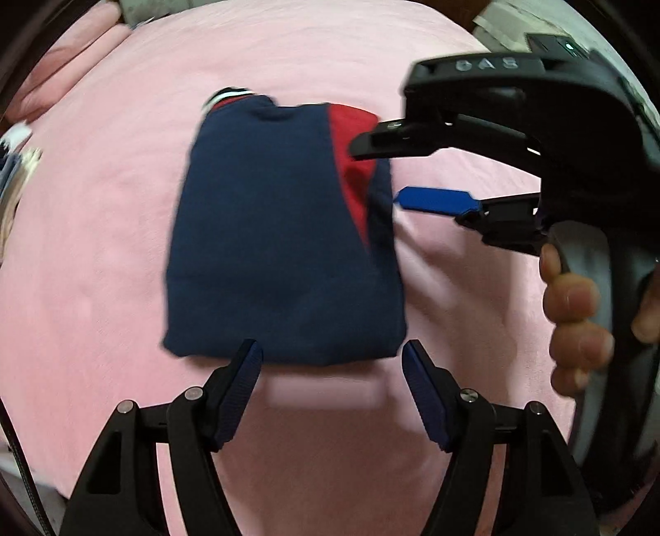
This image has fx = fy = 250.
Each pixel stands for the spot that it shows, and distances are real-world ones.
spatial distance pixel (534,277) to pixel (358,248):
0.158 metres
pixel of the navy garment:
(264,231)
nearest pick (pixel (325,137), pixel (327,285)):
pixel (327,285)
